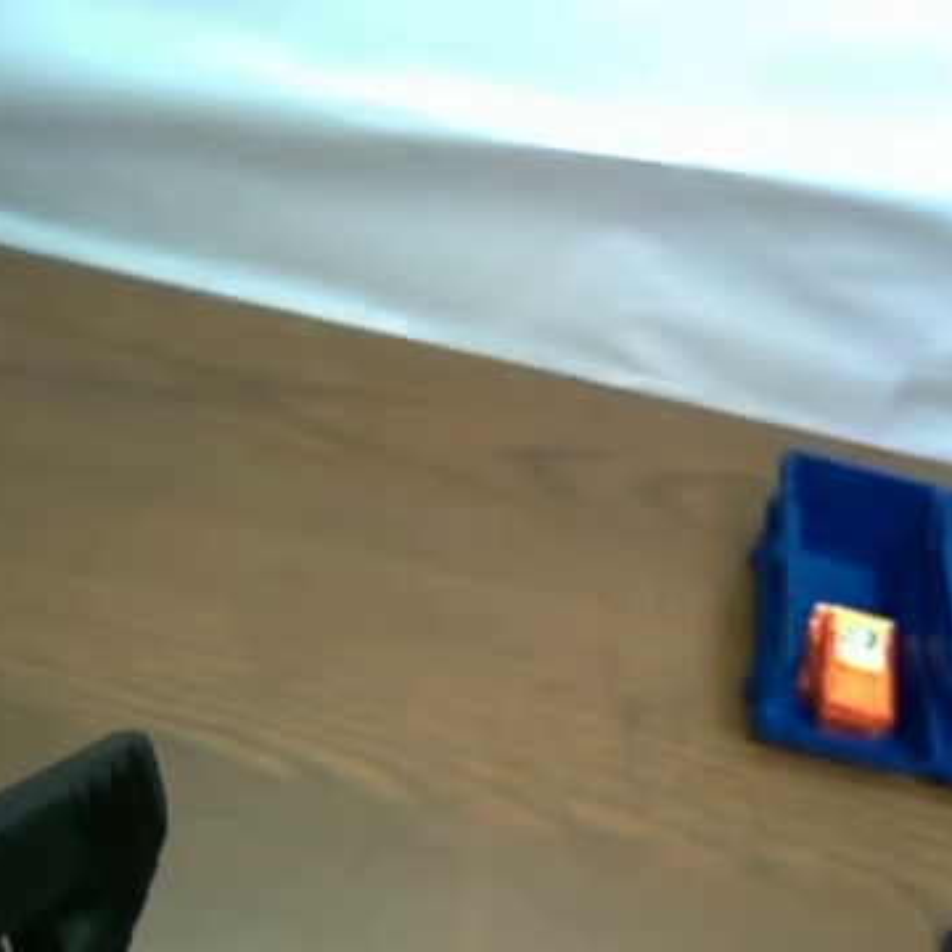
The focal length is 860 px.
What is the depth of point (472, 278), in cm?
61.4
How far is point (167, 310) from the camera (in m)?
0.641
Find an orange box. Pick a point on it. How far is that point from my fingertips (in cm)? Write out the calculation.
Where the fingertips would meet: at (560, 795), depth ≈ 9.6 cm
Orange box: at (844, 670), depth ≈ 45.5 cm
Forward = object depth − fingertip depth = 45.5 − 9.6 = 35.9 cm
Right of the fingertips ≈ 15.2 cm
Down from the fingertips ≈ 6.6 cm
Total distance = √(forward² + right² + down²) = √(35.9² + 15.2² + 6.6²) = 39.5 cm
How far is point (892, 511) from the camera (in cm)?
52.8
